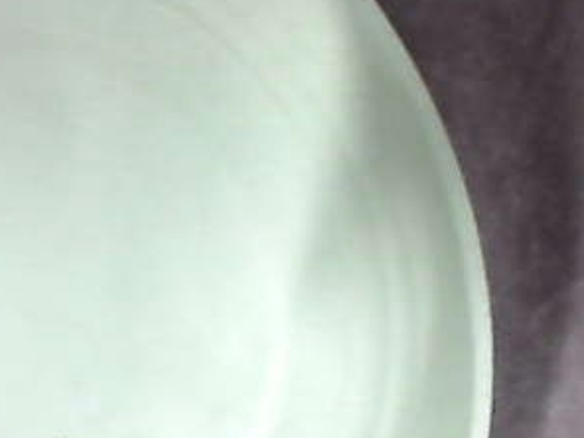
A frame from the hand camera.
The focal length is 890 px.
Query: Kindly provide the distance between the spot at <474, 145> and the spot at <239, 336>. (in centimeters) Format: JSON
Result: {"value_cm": 6.3}
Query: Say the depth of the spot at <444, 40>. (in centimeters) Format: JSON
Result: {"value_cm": 16.8}
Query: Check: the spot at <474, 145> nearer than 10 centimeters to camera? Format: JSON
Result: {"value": false}
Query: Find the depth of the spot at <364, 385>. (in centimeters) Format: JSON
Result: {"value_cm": 18.1}
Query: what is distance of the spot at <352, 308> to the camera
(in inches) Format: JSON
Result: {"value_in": 7.1}
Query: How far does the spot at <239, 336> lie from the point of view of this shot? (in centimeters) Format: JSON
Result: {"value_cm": 18.9}
